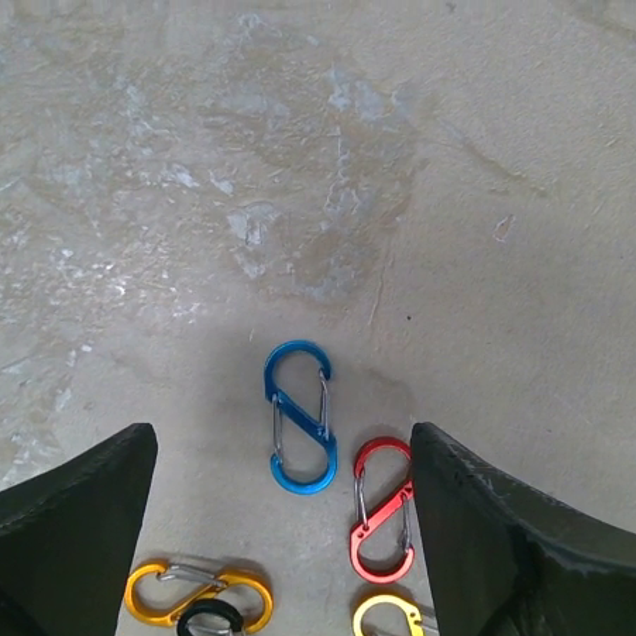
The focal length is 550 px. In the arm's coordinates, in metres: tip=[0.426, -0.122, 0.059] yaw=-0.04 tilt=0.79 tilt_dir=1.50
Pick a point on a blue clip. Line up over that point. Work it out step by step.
Blue clip: at (301, 419)
Where the gripper would land: (282, 413)
Offset right in the image ≈ 0.006 m
Offset up in the image ≈ -0.002 m
Image right, in the arm's axes = (cos(yaw), sin(yaw)) = (cos(-0.04), sin(-0.04)) = (0.999, -0.040)
Image up, in the arm's axes = (-sin(yaw), cos(yaw)) = (0.040, 0.999)
Move = offset right * image right + offset up * image up = 0.006 * (0.999, -0.040) + (-0.002) * (0.040, 0.999) = (0.006, -0.002) m
Target = tip + move = (0.426, -0.122) + (0.006, -0.002) = (0.432, -0.124) m
Length of the move = sqrt(0.006^2 + (-0.002)^2) = 0.006 m
Already lined up (within 0.02 m)? 0.006 < 0.02, so yes
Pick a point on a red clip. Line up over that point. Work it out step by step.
Red clip: at (382, 511)
Where the gripper would land: (282, 413)
Offset right in the image ≈ 0.033 m
Offset up in the image ≈ -0.034 m
Image right, in the arm's axes = (cos(yaw), sin(yaw)) = (cos(-0.04), sin(-0.04)) = (0.999, -0.040)
Image up, in the arm's axes = (-sin(yaw), cos(yaw)) = (0.040, 0.999)
Move = offset right * image right + offset up * image up = 0.033 * (0.999, -0.040) + (-0.034) * (0.040, 0.999) = (0.032, -0.035) m
Target = tip + move = (0.426, -0.122) + (0.032, -0.035) = (0.458, -0.157) m
Length of the move = sqrt(0.032^2 + (-0.035)^2) = 0.047 m
Already lined up (within 0.02 m)? 0.047 >= 0.02, so no
